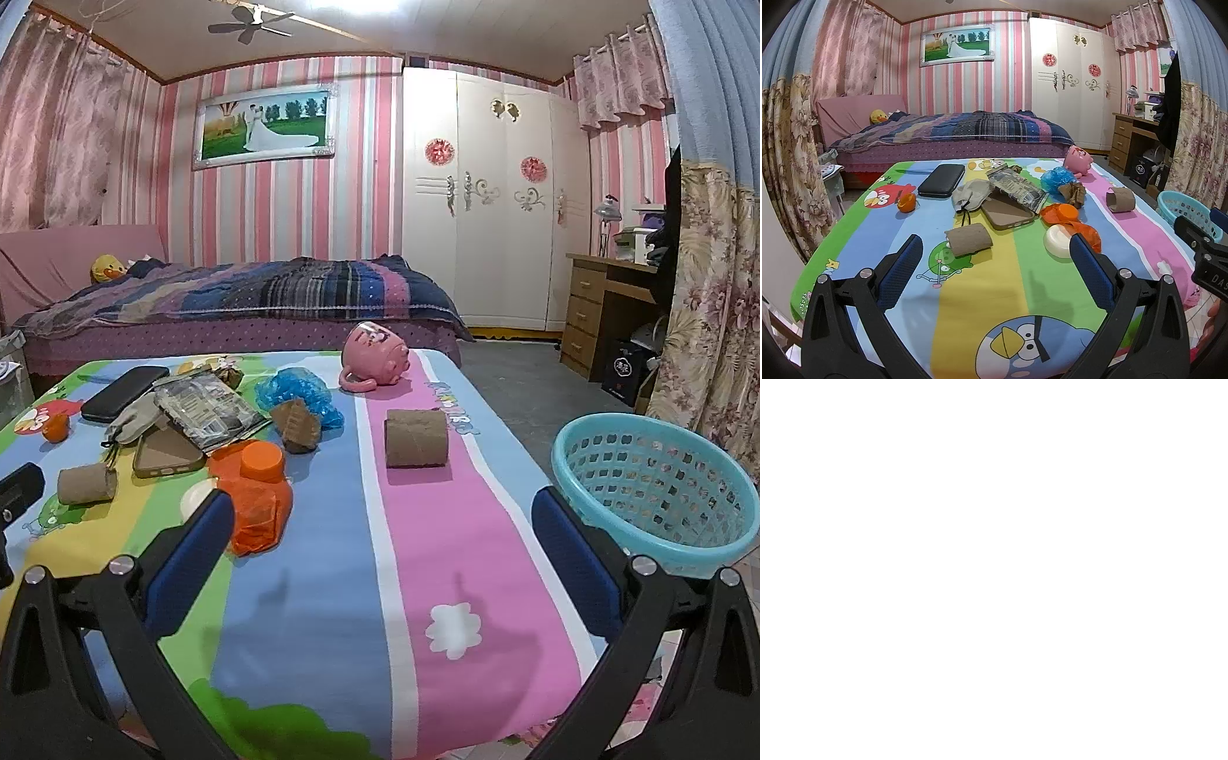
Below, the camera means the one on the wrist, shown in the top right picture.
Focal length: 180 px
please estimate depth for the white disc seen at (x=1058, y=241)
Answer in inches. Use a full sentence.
Measured from the camera, the white disc seen at (x=1058, y=241) is 9.1 in away.

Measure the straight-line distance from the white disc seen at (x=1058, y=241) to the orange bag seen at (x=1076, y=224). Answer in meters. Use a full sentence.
The orange bag seen at (x=1076, y=224) lies at a distance from the white disc seen at (x=1058, y=241) of about 0.044 m.

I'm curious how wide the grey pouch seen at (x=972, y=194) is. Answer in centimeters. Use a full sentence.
The estimated width of the grey pouch seen at (x=972, y=194) is 8.7 cm.

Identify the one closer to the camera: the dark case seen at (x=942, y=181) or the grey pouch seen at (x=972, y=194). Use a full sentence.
Looking at the dark case seen at (x=942, y=181) and the grey pouch seen at (x=972, y=194), what sits nearer the lens is the grey pouch.

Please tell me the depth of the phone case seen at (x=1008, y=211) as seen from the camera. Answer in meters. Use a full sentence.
The estimated depth of the phone case seen at (x=1008, y=211) from the camera is 0.323 m.

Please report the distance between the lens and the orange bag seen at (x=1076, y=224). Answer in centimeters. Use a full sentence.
The depth of the orange bag seen at (x=1076, y=224) is 25.0 cm.

